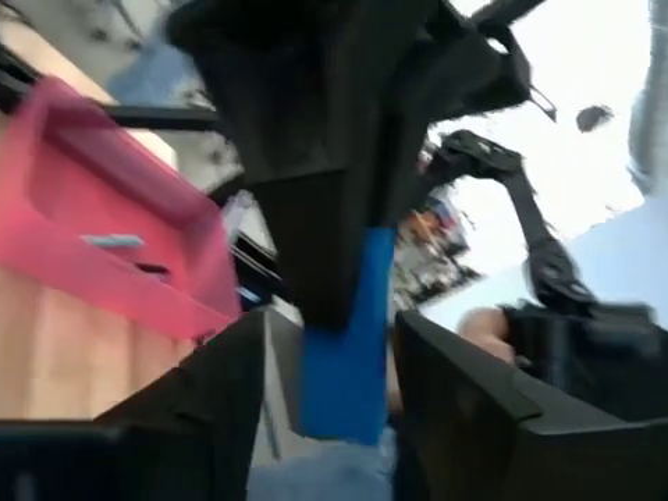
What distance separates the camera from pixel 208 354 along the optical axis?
0.08m

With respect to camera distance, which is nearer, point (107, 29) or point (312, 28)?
point (312, 28)

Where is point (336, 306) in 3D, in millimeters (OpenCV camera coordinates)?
(0, 14, 111)

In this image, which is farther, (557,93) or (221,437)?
(557,93)

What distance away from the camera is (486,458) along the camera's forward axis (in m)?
0.07

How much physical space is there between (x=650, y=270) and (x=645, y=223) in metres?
0.30

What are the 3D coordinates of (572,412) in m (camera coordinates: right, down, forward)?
(0.032, 0.022, 0.063)

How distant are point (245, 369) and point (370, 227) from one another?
0.06 m

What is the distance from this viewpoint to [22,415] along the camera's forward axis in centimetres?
29.1

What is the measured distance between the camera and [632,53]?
8.714 ft

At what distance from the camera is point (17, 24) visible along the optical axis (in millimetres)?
518

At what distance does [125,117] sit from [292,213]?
441mm

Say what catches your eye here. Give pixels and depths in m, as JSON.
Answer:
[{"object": "eraser", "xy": [345, 334], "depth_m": 0.113}]

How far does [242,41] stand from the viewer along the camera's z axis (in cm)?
10.1

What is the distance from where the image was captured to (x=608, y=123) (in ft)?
9.30

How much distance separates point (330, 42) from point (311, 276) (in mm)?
52

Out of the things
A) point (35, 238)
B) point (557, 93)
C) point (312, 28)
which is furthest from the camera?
point (557, 93)

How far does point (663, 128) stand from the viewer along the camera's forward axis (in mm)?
2687
